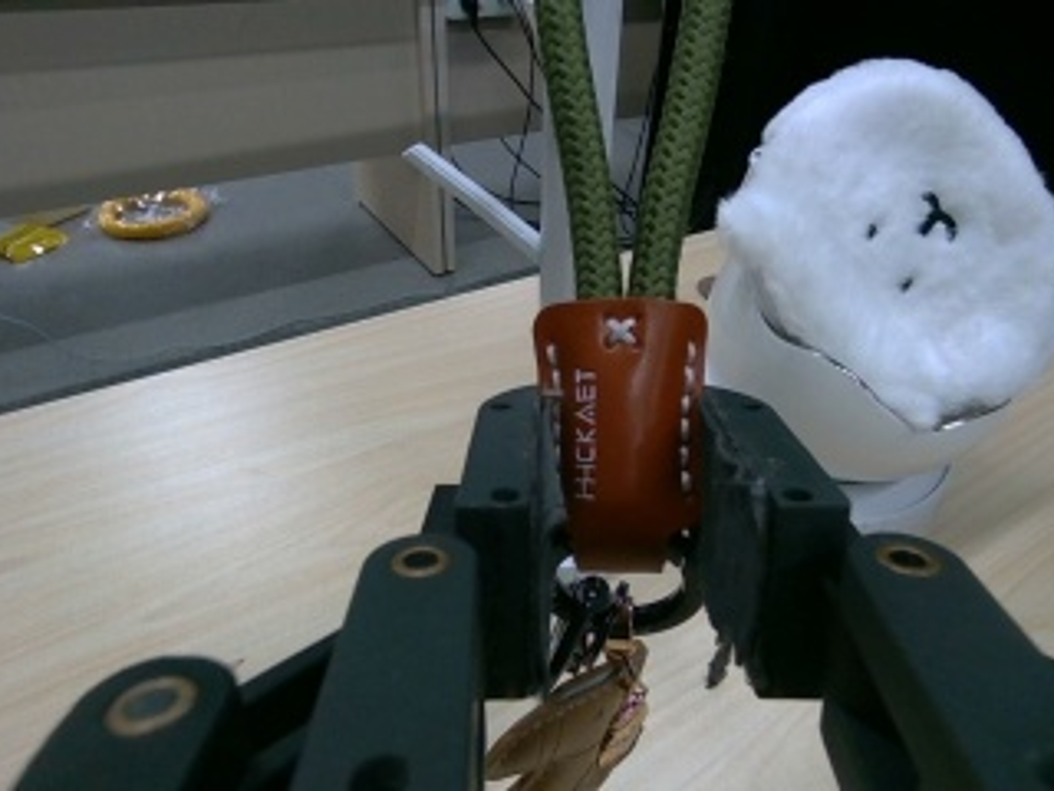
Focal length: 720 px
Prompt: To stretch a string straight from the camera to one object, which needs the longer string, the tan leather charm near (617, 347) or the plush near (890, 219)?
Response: the plush

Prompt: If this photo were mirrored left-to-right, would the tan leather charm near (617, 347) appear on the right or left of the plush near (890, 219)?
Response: right

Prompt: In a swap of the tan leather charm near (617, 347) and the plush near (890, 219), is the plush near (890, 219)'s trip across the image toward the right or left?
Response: left

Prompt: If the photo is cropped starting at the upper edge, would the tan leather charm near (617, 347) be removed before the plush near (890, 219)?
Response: no

